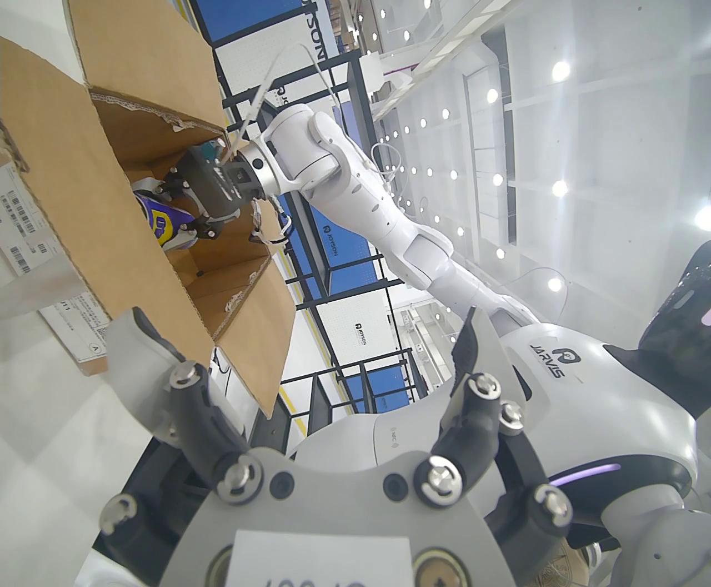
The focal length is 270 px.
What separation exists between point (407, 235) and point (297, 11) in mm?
3082

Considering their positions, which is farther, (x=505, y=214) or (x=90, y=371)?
(x=505, y=214)

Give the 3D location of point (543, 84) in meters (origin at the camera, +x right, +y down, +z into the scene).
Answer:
(3.195, -3.350, 3.850)

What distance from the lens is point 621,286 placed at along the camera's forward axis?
12.716 ft

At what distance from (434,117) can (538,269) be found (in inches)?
153.53

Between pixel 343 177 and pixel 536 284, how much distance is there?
6.013 metres

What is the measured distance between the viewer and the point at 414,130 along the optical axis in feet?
20.648

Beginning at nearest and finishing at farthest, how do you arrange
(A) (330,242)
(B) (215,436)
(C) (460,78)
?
(B) (215,436) < (A) (330,242) < (C) (460,78)

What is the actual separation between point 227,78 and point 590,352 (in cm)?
341.5

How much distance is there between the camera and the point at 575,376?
33.9cm

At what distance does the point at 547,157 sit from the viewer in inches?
165.28

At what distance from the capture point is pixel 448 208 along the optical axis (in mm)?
6332

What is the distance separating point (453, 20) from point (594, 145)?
2977 mm

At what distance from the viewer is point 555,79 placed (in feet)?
12.023

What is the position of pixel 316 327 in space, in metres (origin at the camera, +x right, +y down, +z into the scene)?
(-0.308, 0.389, 3.546)

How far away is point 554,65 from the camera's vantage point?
3.609 m

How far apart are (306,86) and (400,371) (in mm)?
3077

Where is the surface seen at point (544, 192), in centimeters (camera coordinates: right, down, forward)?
(355.5, -184.1, 445.8)

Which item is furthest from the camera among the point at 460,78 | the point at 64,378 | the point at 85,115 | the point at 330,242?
the point at 460,78

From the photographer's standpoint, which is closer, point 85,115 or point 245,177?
point 85,115

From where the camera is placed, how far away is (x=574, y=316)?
4643 mm

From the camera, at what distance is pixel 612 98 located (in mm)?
3180

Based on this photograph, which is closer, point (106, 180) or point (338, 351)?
point (106, 180)
